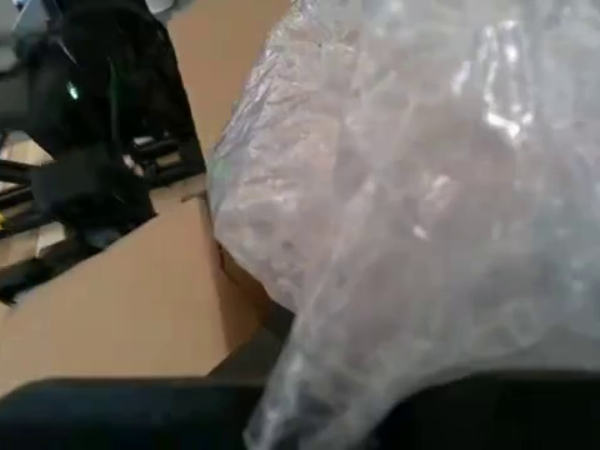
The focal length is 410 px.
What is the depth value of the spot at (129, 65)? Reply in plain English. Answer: Seen from the camera, the spot at (129, 65) lies at a depth of 355 mm.
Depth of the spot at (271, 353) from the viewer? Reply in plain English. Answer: The distance between the lens and the spot at (271, 353) is 64 mm.
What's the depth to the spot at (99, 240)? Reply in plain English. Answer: The camera is separated from the spot at (99, 240) by 310 mm.
